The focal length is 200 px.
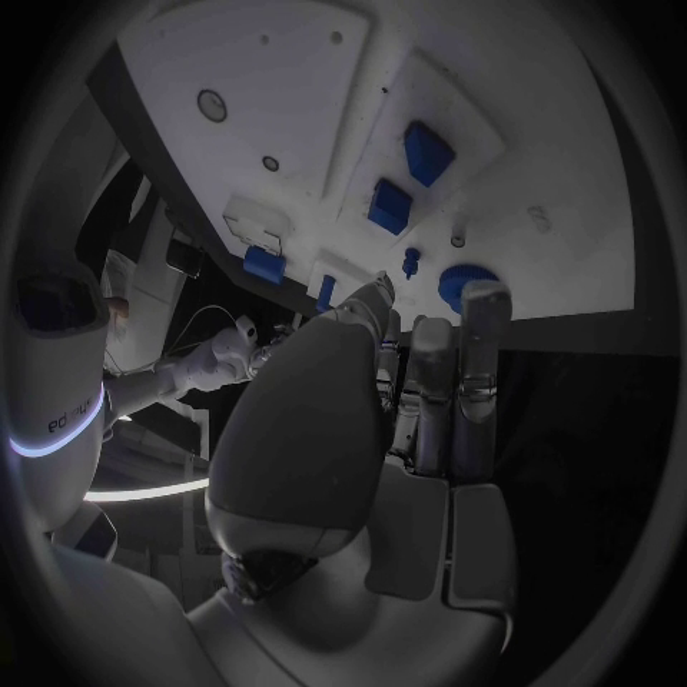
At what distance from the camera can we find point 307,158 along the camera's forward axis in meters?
0.096

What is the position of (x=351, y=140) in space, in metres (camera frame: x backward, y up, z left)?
(-0.086, 0.092, -0.002)

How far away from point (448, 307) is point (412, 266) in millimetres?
101

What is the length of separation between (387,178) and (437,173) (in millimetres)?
37

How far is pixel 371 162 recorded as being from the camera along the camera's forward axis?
8.7cm

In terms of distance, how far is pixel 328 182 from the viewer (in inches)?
4.69

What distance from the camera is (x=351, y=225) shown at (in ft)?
0.473

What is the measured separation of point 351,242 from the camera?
0.600ft

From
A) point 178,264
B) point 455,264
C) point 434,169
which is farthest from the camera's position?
point 178,264

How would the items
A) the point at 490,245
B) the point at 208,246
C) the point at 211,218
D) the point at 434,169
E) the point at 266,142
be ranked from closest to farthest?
the point at 434,169 → the point at 266,142 → the point at 490,245 → the point at 211,218 → the point at 208,246

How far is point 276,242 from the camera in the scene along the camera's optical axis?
0.182 m

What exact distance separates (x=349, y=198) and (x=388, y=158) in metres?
0.041

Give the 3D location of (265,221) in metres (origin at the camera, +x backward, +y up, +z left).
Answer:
(-0.166, 0.098, 0.080)

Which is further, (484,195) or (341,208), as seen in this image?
(341,208)

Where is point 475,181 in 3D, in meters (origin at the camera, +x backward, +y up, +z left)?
(-0.077, 0.072, -0.071)

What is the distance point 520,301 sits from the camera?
143mm

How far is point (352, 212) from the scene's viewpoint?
13.0 cm

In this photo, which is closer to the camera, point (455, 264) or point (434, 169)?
point (434, 169)

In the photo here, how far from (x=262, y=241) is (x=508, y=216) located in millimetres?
228

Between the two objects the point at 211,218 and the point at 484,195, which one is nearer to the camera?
the point at 484,195

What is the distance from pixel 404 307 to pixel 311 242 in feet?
0.516

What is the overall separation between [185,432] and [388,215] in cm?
176.4

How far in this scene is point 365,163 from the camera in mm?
89
